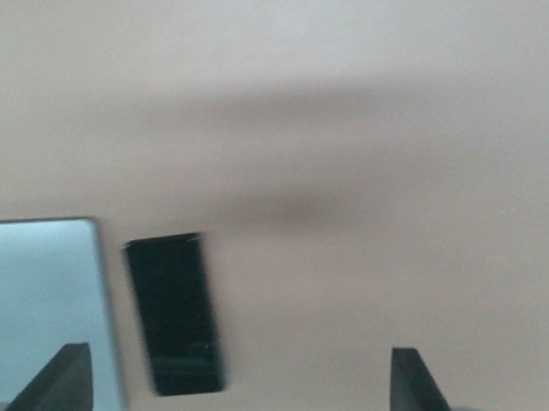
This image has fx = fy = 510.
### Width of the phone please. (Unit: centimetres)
About 6.9 centimeters, judging by the image.

